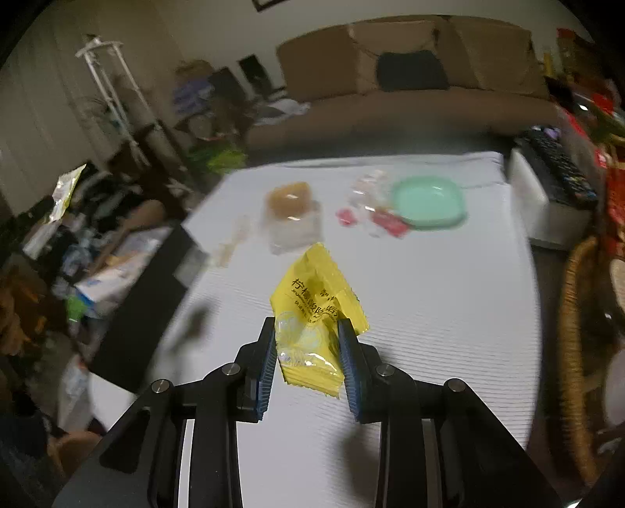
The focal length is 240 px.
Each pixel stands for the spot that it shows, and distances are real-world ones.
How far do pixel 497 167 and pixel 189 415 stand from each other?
1.852ft

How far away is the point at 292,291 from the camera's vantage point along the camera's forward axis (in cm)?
12.2

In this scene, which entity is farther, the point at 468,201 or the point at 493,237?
the point at 468,201

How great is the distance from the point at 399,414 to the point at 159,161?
187.6cm

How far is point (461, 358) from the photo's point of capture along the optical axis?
0.21m

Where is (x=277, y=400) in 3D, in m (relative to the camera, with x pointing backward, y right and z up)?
(-0.259, -0.037, -0.172)

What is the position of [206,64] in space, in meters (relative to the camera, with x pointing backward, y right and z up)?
(-1.449, -0.878, 1.709)

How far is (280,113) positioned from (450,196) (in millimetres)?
1080

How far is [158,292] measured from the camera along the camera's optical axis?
37.7 cm

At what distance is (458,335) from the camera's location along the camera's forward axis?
23.3 centimetres

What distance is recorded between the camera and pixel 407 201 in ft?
1.32

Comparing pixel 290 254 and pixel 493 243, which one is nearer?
pixel 493 243

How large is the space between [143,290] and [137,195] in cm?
95.9

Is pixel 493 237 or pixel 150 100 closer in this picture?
pixel 493 237

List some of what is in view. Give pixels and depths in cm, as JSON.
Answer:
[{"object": "table", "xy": [430, 313], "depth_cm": 26.7}, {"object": "yellow packet", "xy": [313, 313], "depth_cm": 11.9}, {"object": "green dish", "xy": [428, 201], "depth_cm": 38.7}]

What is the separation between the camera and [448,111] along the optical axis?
731 millimetres

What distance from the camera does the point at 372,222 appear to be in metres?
0.41

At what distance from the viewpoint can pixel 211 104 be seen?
151.6 cm
